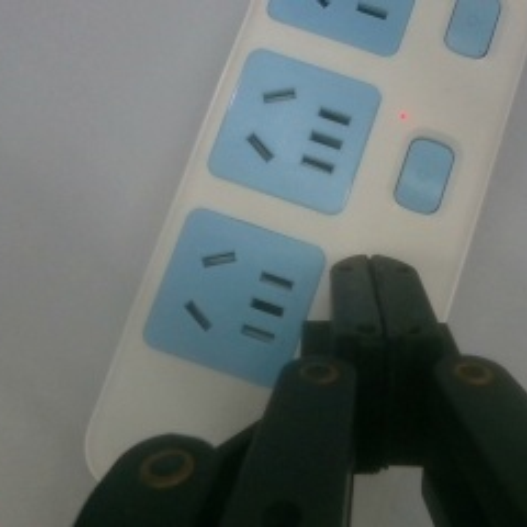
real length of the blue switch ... 0.02 meters
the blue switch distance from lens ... 0.11 meters
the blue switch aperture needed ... 0.01 meters
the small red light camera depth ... 0.12 meters
